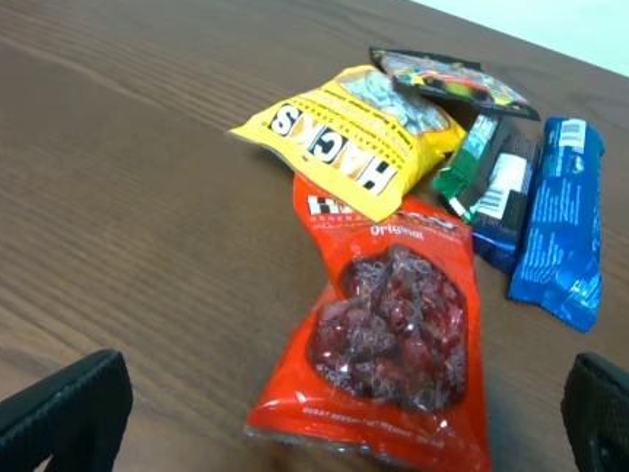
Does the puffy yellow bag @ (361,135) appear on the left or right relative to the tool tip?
Right.
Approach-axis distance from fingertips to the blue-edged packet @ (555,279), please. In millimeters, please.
Around 159 millimetres.
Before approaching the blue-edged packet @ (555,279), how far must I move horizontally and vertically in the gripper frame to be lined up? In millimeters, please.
123 millimetres right; 85 millimetres down.
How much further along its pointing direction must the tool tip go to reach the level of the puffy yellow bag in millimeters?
Around 209 millimetres.
